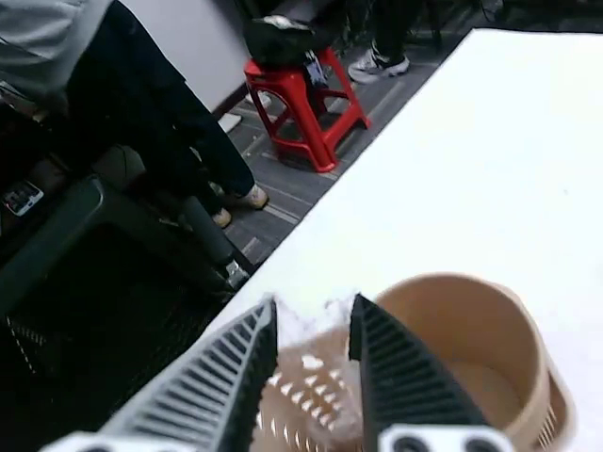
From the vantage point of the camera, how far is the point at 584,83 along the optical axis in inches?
15.70

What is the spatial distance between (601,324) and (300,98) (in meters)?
1.10

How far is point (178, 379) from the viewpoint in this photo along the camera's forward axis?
9.1cm

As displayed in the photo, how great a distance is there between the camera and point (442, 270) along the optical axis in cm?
35.0

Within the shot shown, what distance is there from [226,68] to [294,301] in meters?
1.69

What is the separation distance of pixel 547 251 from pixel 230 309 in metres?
0.27

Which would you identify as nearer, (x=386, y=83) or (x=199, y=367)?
(x=199, y=367)

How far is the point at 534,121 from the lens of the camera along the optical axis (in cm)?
39.5

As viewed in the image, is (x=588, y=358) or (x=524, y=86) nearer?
(x=588, y=358)

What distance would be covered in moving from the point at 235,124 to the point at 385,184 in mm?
1531

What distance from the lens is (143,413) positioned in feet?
0.27

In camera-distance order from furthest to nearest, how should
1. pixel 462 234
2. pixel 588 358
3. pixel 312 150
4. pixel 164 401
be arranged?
pixel 312 150 > pixel 462 234 > pixel 588 358 > pixel 164 401

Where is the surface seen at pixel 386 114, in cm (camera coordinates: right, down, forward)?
(33.9, -38.3, 154.2)

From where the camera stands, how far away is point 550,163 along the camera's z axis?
0.37m

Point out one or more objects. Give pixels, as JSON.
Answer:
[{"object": "red stool", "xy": [301, 86]}]

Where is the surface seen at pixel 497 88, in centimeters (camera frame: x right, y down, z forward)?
(20.6, -13.3, 43.3)

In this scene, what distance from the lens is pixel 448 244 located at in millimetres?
361

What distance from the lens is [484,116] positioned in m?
0.42
